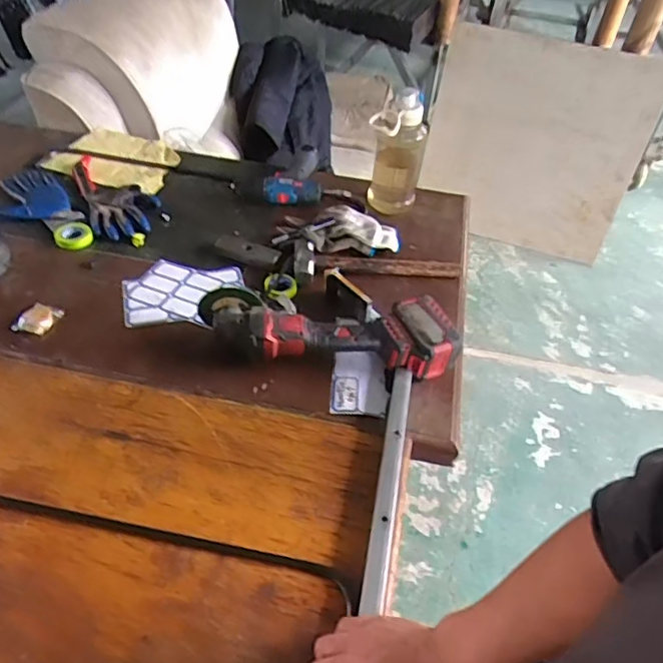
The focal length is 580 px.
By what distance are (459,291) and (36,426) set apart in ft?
2.37

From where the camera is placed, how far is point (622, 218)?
2476mm

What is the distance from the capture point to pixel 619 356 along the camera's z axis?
6.793 feet

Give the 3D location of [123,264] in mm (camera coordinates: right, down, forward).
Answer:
(-394, -126, 1091)

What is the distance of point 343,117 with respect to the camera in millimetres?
2433

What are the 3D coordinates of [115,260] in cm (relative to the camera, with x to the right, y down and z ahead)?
(-41.1, -13.5, 109.7)

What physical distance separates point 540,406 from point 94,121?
61.53 inches

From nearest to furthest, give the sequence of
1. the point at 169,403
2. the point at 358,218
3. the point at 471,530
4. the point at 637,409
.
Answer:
the point at 169,403 < the point at 358,218 < the point at 471,530 < the point at 637,409

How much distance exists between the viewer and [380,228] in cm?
112.5

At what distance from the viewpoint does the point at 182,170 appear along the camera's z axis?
1.37 metres

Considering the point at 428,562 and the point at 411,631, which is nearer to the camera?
the point at 411,631

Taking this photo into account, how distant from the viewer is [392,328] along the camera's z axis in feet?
2.93

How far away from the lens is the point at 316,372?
0.90 meters

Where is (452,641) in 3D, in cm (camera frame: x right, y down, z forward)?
(10.9, 27.9, 51.9)

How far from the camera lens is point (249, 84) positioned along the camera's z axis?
2.27 meters

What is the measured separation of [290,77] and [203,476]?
2.06 meters

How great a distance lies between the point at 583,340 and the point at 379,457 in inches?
61.32

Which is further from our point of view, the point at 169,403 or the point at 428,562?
the point at 428,562

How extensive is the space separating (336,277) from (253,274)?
0.592 ft

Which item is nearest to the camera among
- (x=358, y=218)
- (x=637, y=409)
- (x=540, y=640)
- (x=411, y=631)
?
(x=540, y=640)

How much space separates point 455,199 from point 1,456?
1.09 meters

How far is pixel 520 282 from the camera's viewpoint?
2.34 metres

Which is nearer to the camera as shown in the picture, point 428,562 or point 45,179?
point 45,179
